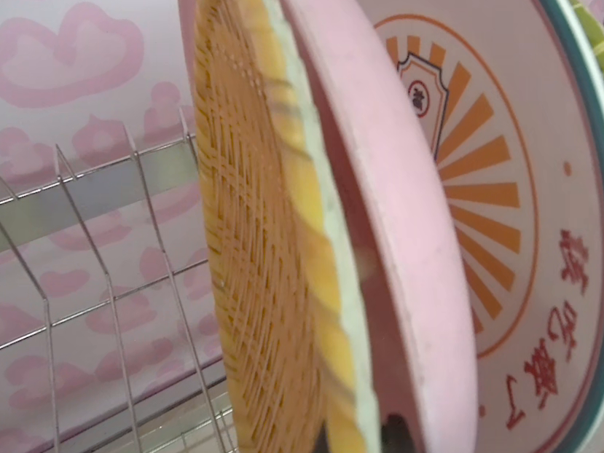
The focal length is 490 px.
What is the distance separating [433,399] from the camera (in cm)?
8.9

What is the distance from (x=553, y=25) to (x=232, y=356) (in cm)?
17.3

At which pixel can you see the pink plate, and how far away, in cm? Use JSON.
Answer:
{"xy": [361, 183], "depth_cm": 8.4}

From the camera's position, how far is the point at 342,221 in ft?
0.238

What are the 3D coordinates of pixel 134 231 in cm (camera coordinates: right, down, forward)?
(-14.8, 0.1, 46.7)

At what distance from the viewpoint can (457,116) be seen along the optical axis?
0.144 meters

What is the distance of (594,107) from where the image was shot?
0.305ft

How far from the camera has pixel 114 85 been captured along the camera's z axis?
1.251ft

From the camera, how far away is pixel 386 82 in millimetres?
90

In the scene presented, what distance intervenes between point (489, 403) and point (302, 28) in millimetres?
117

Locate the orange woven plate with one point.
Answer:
(262, 221)

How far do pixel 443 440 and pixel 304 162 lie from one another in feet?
0.184

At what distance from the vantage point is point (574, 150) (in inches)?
3.98

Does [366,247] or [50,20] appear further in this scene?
[50,20]

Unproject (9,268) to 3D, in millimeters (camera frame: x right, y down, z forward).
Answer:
(-236, 28, 441)

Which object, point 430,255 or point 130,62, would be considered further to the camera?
point 130,62

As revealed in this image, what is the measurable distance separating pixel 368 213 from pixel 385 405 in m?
0.034

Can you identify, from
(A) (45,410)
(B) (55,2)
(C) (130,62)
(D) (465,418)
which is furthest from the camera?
(A) (45,410)

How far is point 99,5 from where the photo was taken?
0.343 m
